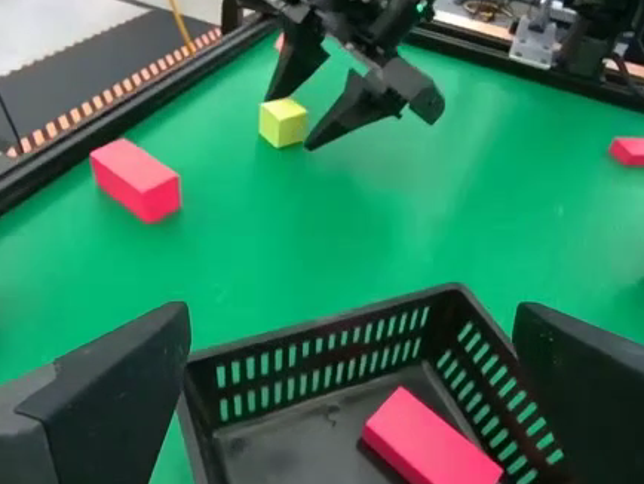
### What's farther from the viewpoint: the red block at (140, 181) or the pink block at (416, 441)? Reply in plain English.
The red block, by depth.

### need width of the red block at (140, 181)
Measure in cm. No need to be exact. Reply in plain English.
Roughly 4 centimeters.

